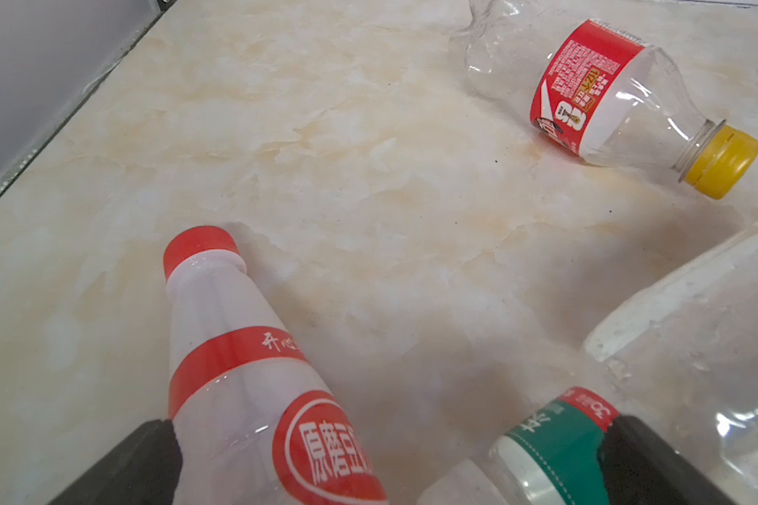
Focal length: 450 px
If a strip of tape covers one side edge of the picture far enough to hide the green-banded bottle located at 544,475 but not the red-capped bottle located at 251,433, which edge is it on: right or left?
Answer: right
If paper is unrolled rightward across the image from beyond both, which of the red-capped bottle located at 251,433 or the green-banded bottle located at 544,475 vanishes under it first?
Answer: the red-capped bottle
